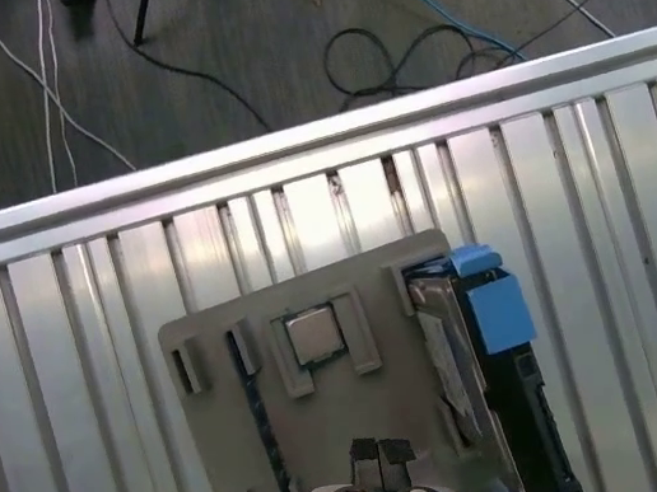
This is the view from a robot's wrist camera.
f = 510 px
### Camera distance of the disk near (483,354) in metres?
0.19

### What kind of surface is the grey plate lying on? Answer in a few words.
A ridged, silvery metal surface

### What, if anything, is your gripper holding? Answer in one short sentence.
My gripper doesn't appear to be holding anything.

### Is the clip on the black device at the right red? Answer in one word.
No

